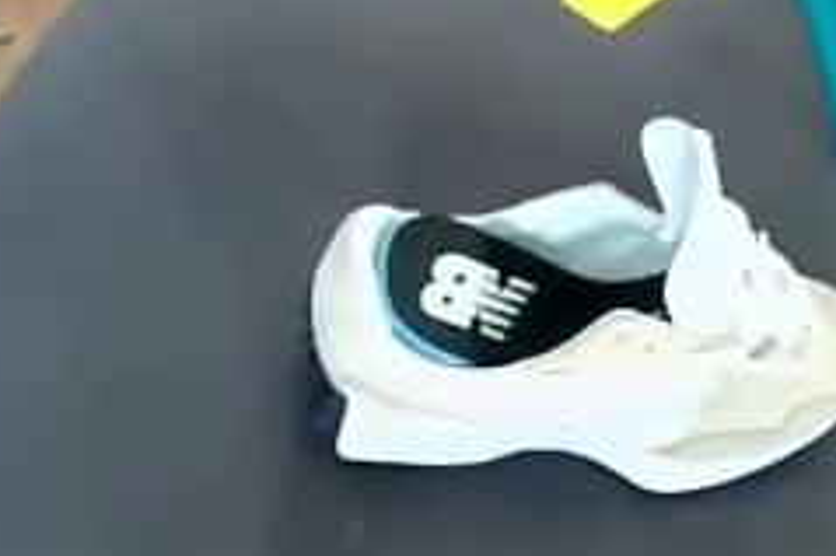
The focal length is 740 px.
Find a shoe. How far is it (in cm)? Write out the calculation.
Pixel: (543, 316)
Opposite edges: (349, 404), (791, 271)
Size in the image = √((791 - 349)² + (404 - 271)²) = 462 px
True size ≈ 21.2 cm
Depth = focal length · true size / size in the image = 740 · 21.2 / 462 = 34.0 cm
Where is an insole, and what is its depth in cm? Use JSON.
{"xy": [473, 298], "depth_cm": 29.5}
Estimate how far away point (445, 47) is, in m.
0.494
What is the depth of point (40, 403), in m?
0.345
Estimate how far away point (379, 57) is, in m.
0.482
